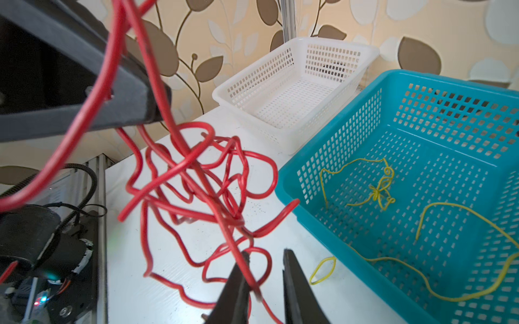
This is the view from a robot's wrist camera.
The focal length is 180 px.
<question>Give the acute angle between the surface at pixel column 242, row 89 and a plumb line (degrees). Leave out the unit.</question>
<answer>13</answer>
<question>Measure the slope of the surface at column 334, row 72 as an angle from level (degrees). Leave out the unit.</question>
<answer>75</answer>
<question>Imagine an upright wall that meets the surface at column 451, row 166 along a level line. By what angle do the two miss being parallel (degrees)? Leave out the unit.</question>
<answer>88</answer>
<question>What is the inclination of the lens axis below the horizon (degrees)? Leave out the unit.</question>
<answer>49</answer>
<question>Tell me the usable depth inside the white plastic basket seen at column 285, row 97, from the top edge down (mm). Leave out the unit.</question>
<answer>101</answer>
